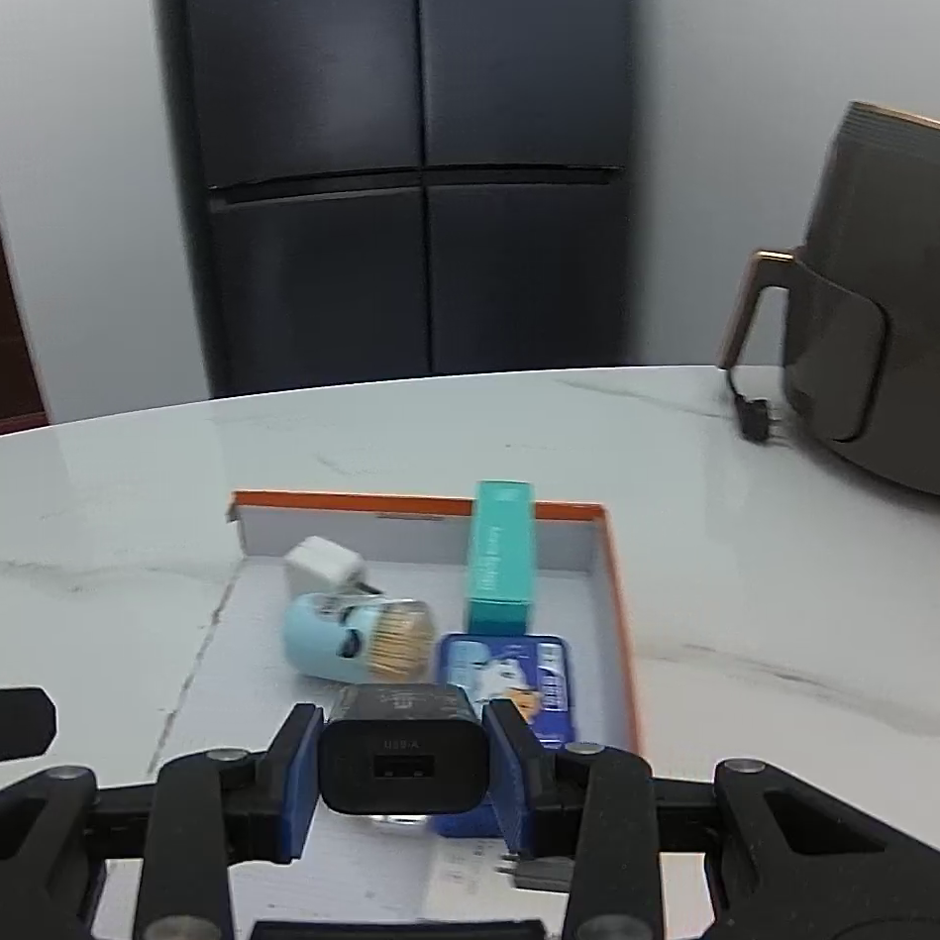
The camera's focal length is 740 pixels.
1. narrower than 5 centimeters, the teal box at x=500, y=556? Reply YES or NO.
YES
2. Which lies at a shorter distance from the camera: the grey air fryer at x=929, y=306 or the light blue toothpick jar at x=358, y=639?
The light blue toothpick jar
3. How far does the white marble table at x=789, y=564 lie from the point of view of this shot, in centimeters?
About 45.2 centimeters
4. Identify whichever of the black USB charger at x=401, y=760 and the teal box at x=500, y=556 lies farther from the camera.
The teal box
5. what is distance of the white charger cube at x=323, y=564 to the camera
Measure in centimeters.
About 40.5 centimeters
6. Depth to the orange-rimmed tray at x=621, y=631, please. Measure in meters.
About 0.348 meters
